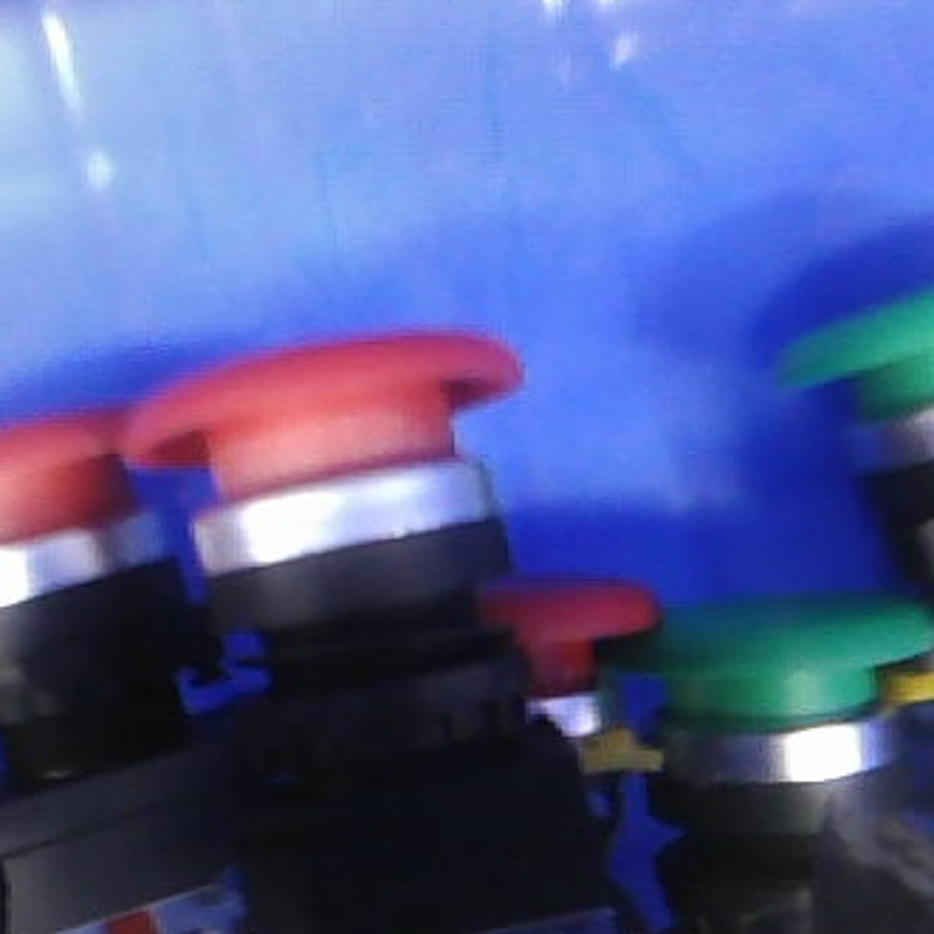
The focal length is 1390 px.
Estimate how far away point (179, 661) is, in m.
0.15
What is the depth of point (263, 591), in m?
0.12
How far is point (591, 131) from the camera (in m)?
0.17
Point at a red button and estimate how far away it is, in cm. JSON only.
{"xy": [297, 416], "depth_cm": 12.2}
